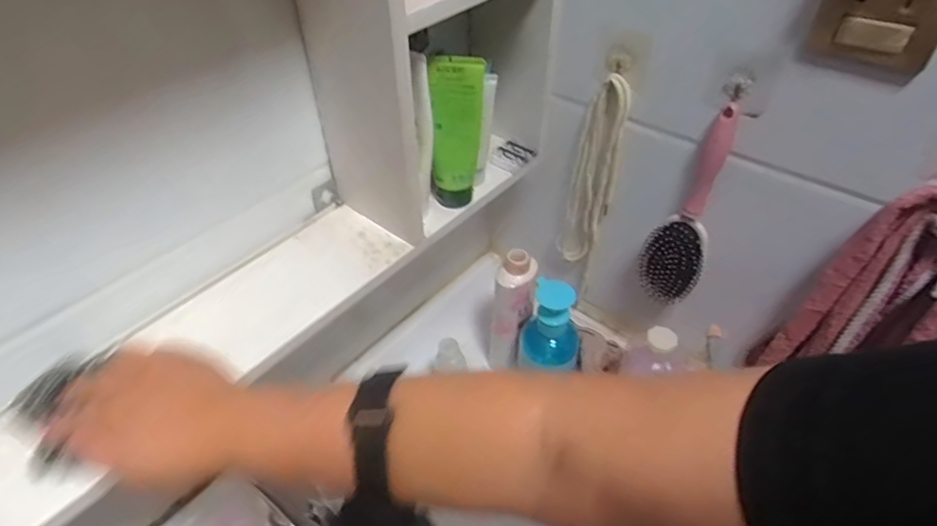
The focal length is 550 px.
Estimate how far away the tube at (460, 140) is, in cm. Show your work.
Edge pixels: (456, 55), (456, 208)
True span across the line of sight ≈ 14.3 cm
Span in the image = 208 - 55 = 153 px
Depth = focal length * true span / span in the image = 550 * 14.3 / 153 = 51.4 cm
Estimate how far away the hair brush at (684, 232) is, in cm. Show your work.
Edge pixels: (738, 105), (655, 299)
True span across the line of sight ≈ 22.7 cm
Span in the image = sqrt((738 - 655)^2 + (299 - 105)^2) = 211 px
Depth = focal length * true span / span in the image = 550 * 22.7 / 211 = 59.2 cm
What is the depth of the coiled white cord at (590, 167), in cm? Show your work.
Edge pixels: (614, 72), (576, 261)
True span across the line of sight ≈ 23.3 cm
Span in the image = sqrt((614 - 576)^2 + (261 - 72)^2) = 193 px
Depth = focal length * true span / span in the image = 550 * 23.3 / 193 = 66.4 cm
